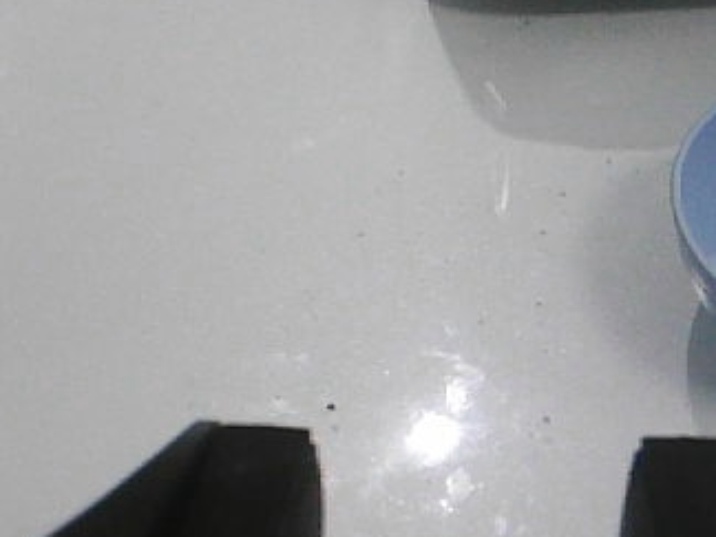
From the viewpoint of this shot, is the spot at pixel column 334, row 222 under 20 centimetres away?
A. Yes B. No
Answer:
B. No
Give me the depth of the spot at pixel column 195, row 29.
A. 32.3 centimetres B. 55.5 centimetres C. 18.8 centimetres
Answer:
B. 55.5 centimetres
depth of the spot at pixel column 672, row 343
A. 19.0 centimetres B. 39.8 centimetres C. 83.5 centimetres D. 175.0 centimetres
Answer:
B. 39.8 centimetres
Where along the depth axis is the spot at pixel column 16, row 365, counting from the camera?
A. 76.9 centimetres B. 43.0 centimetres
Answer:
B. 43.0 centimetres
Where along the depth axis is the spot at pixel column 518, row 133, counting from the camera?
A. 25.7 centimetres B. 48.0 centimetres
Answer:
B. 48.0 centimetres
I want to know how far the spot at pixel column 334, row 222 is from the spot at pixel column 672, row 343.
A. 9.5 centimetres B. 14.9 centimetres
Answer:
B. 14.9 centimetres
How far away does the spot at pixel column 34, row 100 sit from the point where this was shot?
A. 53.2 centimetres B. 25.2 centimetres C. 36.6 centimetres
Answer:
A. 53.2 centimetres
